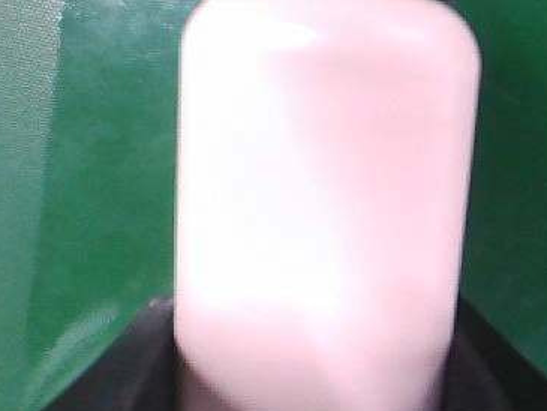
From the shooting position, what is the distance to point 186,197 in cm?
10.7

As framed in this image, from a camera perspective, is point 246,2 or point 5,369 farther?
point 5,369

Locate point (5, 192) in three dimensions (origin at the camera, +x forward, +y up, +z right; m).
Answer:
(0.242, 0.004, -0.086)

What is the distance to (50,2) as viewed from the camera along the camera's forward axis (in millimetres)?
220

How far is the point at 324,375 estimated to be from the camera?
0.308 feet

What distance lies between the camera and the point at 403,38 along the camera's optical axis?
0.311 ft

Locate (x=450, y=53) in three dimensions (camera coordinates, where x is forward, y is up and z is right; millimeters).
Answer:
(98, 20, 24)

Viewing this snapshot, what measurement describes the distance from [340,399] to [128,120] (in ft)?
0.52

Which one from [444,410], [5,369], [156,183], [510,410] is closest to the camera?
[510,410]

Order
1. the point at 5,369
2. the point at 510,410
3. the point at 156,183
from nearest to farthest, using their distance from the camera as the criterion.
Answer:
1. the point at 510,410
2. the point at 156,183
3. the point at 5,369

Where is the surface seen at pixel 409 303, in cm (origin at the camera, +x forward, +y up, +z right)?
(10.2, -1.3, 1.9)

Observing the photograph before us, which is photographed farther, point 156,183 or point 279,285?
point 156,183

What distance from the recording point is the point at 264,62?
0.310 ft

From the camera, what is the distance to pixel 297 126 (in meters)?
0.10

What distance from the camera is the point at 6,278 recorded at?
253 millimetres

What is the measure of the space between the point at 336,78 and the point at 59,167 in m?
0.16

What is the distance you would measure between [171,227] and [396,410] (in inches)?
6.39

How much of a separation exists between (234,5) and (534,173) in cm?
14.6

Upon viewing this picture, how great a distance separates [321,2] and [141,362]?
0.05m

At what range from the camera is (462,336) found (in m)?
0.11

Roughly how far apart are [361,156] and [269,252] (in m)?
0.02

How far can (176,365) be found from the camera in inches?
4.34

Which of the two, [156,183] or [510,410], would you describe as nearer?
[510,410]
